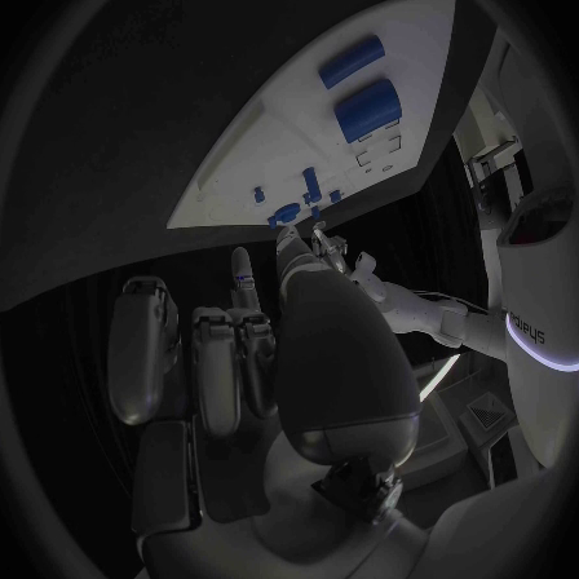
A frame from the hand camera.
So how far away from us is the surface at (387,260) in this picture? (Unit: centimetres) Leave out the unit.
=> 119
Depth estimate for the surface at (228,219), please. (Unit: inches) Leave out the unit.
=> 12
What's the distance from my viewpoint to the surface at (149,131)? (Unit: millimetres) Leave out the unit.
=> 91
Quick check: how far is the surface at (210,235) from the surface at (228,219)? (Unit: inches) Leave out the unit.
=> 3
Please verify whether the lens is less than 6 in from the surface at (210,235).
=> No.
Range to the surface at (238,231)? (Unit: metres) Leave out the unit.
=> 0.43
